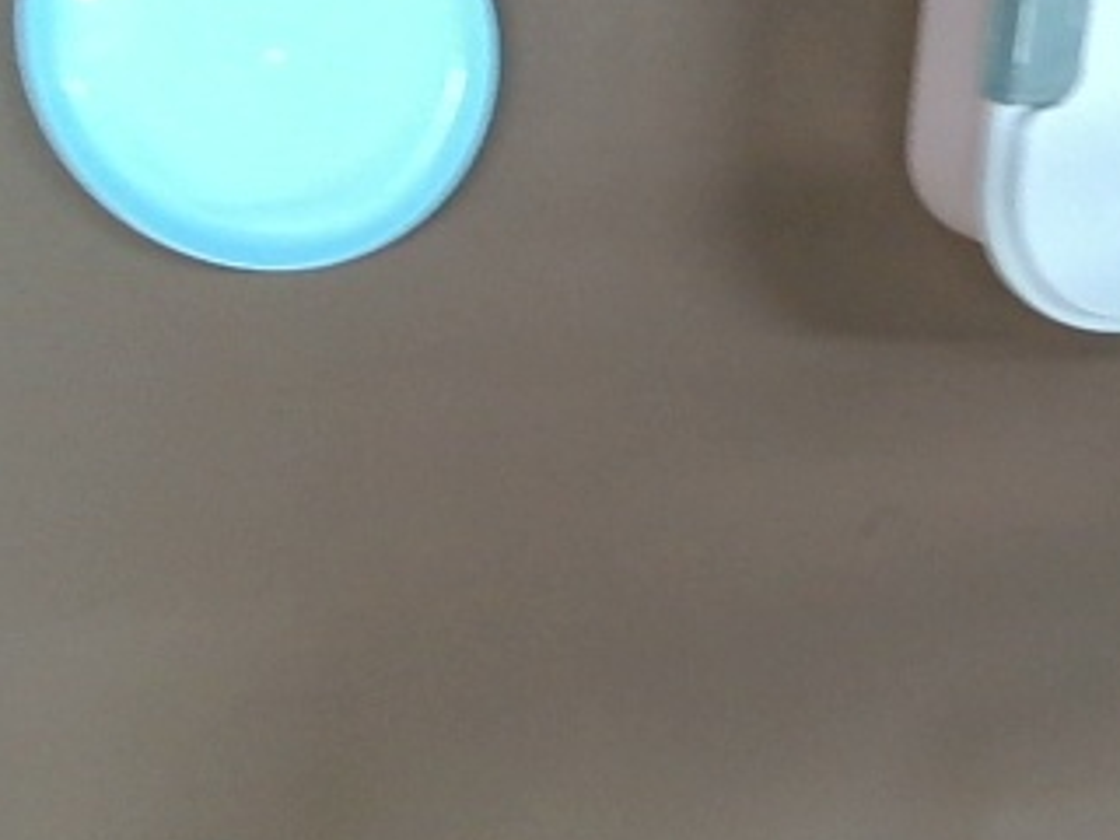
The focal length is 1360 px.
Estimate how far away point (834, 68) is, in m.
0.645
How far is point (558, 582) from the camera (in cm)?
67.4
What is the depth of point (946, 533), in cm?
73.2
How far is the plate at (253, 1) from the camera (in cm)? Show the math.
Real span ≈ 19.0 cm
Opposite edges: (15, 36), (498, 36)
Span in pixels = 498 - 15 = 483 px
Distance = focal length * real span / span in pixels = 1360 * 19.0 / 483 = 53.5 cm
